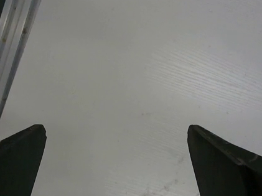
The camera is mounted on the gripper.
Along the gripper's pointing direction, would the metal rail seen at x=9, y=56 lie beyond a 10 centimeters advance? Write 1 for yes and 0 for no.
1

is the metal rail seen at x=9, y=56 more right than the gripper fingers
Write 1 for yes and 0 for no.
0

